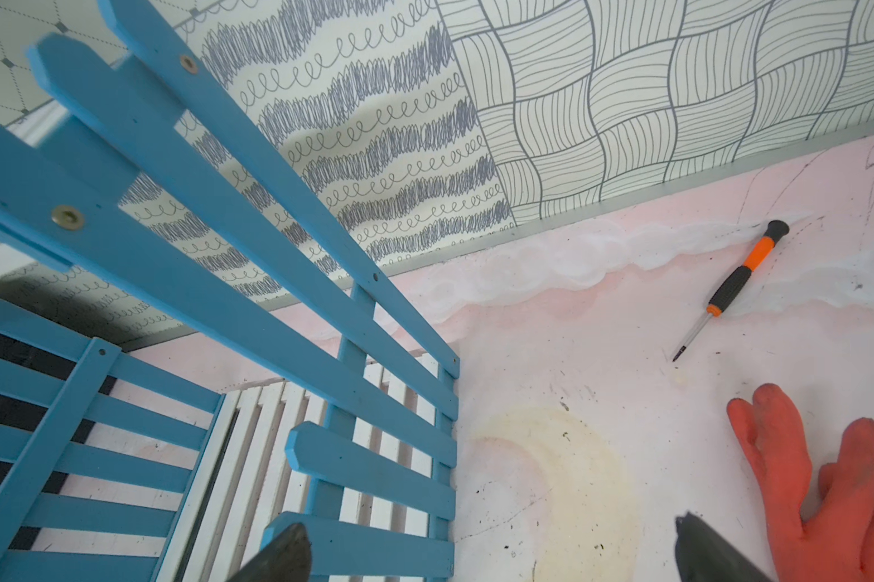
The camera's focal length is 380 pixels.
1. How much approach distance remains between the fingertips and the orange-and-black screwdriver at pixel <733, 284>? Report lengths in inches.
It's 8.8 inches.
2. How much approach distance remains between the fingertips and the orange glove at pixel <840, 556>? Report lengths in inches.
It's 2.5 inches.
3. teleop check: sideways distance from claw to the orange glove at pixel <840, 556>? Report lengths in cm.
Approximately 18.2 centimeters right.
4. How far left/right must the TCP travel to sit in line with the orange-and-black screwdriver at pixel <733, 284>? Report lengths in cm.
From here, 19.4 centimeters right.
